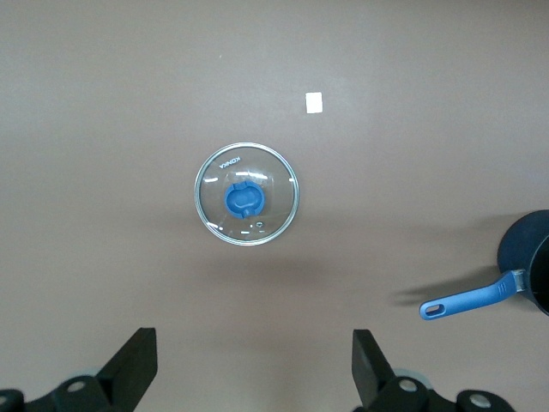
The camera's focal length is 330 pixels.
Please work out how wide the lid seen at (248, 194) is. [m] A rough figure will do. I'd estimate 0.17 meters.
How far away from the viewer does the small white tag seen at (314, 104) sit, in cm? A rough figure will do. Approximately 53 centimeters.
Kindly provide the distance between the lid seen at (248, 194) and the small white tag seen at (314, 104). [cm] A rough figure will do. I get 18 centimeters.
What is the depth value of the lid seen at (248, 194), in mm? About 503 millimeters.
